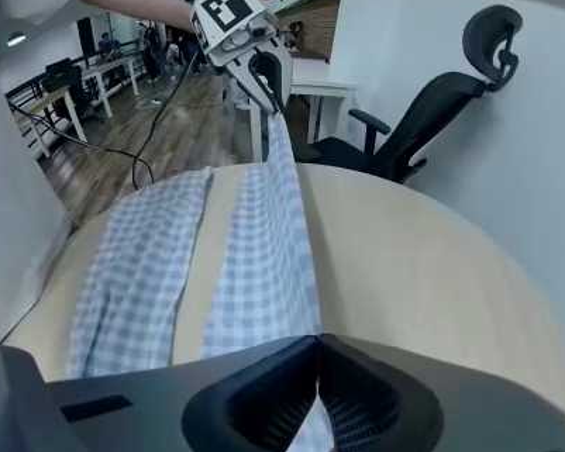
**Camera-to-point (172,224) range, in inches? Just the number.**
13

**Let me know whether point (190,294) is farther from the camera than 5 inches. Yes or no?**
Yes

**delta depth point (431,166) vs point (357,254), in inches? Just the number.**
19

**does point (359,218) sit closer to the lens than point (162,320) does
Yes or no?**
No

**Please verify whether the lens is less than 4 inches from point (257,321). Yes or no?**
No

